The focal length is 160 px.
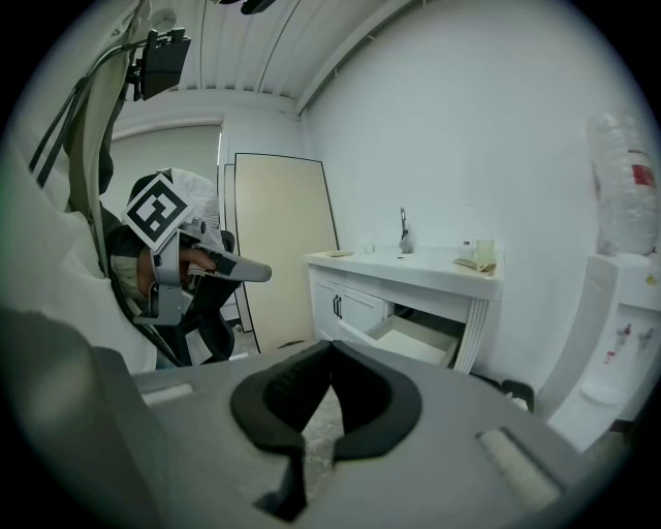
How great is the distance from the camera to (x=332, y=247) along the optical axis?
4.918ft

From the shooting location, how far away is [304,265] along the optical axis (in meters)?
1.341

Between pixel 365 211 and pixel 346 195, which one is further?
pixel 346 195

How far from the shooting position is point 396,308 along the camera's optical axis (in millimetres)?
584

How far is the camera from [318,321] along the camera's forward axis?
105.9 centimetres

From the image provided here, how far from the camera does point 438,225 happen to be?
72.6 centimetres

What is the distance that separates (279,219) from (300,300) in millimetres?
710

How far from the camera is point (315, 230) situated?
1427 millimetres

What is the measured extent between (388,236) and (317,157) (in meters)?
1.328

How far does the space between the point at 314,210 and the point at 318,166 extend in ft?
1.771

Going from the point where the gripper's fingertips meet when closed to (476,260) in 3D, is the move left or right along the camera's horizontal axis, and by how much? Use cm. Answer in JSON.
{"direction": "right", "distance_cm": 50.7}

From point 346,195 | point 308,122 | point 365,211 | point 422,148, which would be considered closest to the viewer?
point 422,148

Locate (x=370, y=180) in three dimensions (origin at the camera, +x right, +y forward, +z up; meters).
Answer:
(0.279, 1.063, 0.620)

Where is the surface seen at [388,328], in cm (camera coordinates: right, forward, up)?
(21.2, 54.7, -24.3)

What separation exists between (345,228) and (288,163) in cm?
86.8

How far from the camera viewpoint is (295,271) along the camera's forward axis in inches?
51.14

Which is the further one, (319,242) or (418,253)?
(319,242)

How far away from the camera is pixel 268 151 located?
1.599m

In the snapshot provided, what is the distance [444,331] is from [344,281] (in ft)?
1.529

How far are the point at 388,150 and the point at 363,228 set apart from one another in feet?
1.971

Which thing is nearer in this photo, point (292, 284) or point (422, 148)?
point (422, 148)

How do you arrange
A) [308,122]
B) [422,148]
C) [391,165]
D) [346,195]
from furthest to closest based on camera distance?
[308,122]
[346,195]
[391,165]
[422,148]

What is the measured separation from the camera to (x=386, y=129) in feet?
2.759

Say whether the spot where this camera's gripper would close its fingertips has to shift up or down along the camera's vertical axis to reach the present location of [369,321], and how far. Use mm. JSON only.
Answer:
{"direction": "down", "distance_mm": 194}

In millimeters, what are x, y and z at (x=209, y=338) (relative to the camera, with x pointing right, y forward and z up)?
(-526, 526, -318)

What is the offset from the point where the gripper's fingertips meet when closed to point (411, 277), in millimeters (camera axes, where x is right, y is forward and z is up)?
(224, 295, 15)

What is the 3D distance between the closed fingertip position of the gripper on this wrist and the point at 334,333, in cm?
87.5
